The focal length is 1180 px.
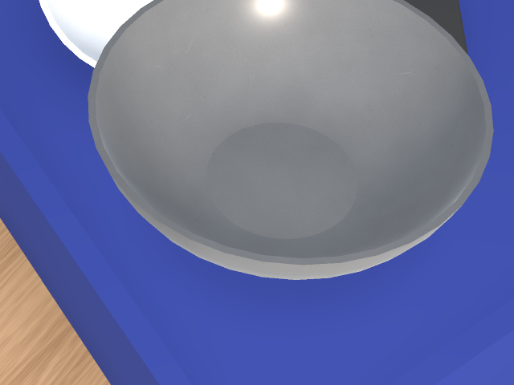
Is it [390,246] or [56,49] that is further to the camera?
[56,49]

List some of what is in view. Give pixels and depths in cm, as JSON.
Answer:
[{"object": "bowl", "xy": [290, 129], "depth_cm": 53.6}]

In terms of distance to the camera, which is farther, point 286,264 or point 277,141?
point 277,141

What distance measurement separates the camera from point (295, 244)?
1.622 ft

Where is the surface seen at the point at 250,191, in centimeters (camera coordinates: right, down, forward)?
(-0.3, -0.1, 51.2)

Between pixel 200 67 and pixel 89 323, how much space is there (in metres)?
0.14

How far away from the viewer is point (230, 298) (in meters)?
0.52

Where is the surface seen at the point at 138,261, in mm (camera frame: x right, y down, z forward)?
(-53, 31, 525)

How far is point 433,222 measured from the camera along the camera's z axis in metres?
0.44

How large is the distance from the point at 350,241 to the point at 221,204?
0.189 ft

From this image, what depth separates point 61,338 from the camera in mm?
510

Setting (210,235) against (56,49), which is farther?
(56,49)

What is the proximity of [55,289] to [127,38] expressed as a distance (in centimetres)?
11.0

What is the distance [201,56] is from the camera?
534 mm

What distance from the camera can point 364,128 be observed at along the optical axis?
1.754 ft

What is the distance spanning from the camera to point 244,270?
1.460 ft

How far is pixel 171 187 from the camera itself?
503mm

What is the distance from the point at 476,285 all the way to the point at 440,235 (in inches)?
1.12
